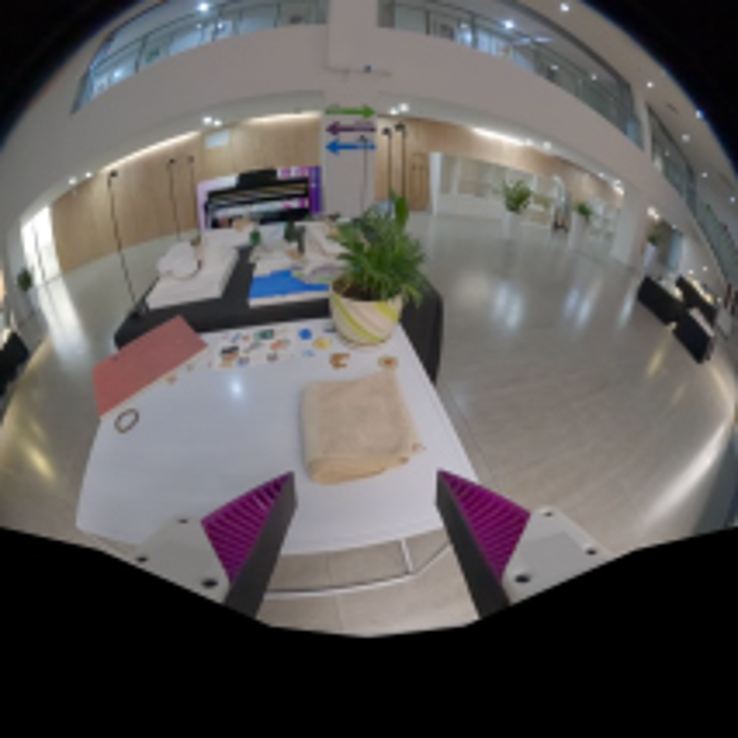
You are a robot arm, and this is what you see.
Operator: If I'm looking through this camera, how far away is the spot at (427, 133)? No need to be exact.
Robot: Approximately 4.4 m
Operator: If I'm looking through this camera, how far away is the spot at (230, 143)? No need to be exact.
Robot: Approximately 3.9 m
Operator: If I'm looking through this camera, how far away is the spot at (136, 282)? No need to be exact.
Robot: Approximately 3.1 m
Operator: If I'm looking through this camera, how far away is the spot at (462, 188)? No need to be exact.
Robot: Approximately 5.0 m
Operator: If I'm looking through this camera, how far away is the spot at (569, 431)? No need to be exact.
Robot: Approximately 1.6 m
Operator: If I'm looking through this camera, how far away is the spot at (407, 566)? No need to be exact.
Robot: Approximately 1.0 m
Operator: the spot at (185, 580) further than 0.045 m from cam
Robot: Yep
